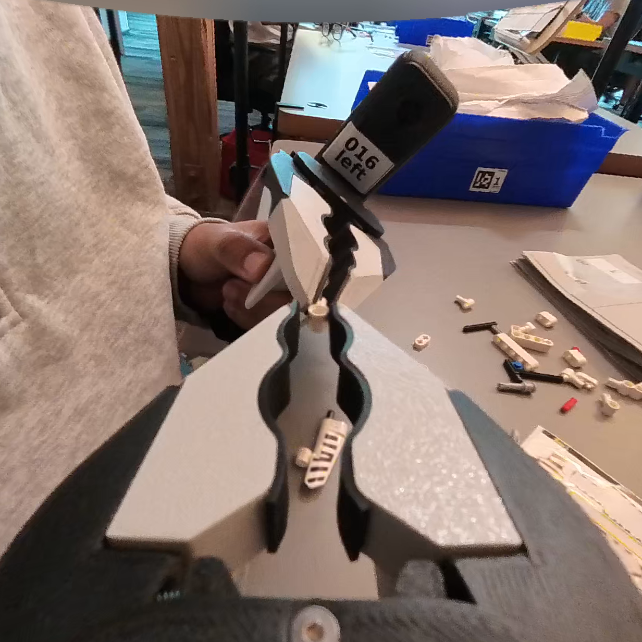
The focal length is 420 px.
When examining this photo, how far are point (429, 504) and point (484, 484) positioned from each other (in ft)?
0.037

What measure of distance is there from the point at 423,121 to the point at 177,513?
0.821 feet

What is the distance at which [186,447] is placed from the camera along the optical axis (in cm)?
7.8

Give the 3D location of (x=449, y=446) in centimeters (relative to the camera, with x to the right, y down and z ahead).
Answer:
(2.5, 2.4, 7.9)

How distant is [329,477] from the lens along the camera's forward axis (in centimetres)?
22.5

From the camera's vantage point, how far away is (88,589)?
55 millimetres

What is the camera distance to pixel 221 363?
3.99 inches

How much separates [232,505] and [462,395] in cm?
5.4

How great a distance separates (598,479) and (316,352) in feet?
0.617

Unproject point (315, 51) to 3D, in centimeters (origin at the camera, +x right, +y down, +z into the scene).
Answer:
(-1.3, -76.1, 124.0)

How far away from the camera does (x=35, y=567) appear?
0.190 feet

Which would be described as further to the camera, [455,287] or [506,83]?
[506,83]

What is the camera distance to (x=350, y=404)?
4.20 inches

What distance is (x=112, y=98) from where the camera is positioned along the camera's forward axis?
0.246m

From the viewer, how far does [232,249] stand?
22.8 centimetres
